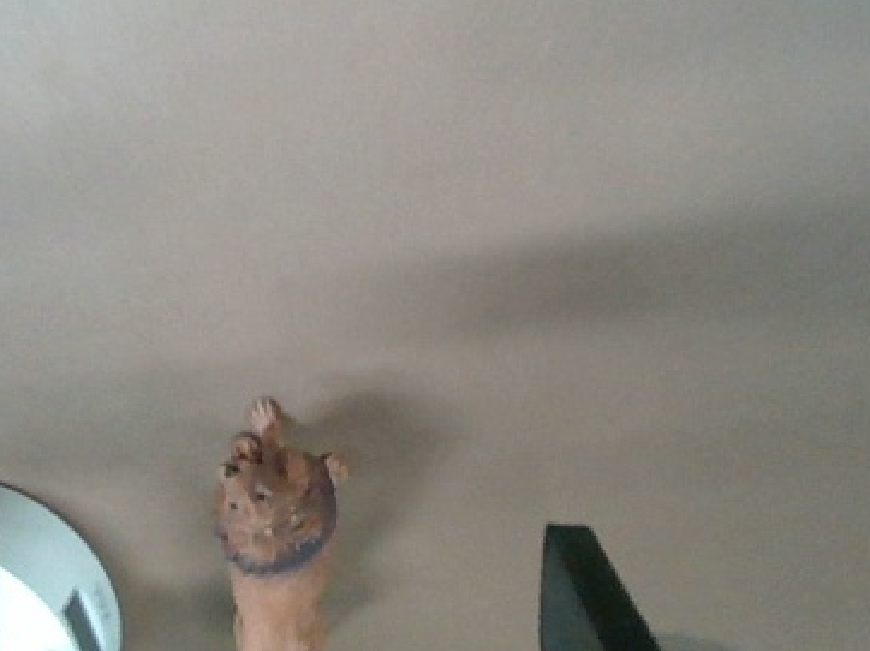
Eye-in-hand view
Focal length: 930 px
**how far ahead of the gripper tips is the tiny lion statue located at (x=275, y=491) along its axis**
Around 0.081m to go.

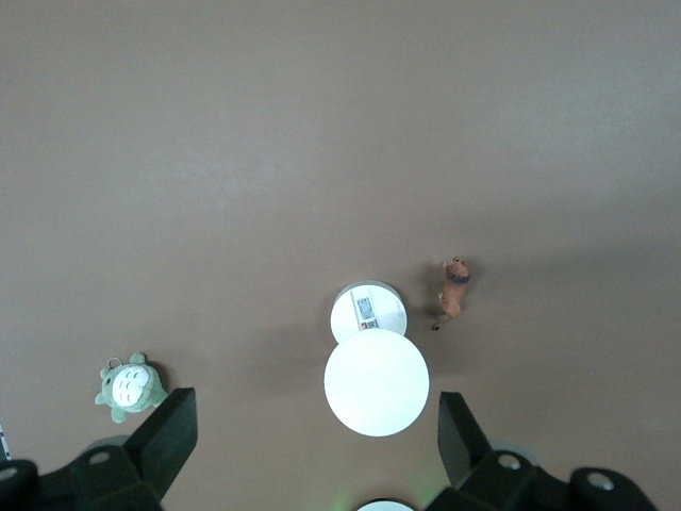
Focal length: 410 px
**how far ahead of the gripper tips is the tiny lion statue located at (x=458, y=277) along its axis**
Around 0.416m to go.

